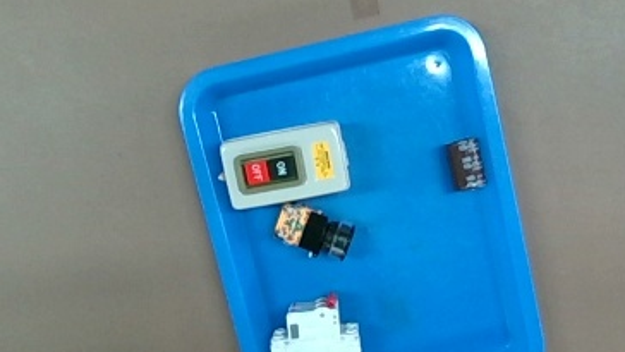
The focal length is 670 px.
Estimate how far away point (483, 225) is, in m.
0.605
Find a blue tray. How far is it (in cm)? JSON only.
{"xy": [435, 280], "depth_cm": 61.2}
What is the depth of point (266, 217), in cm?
59.8
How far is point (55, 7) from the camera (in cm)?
56.8
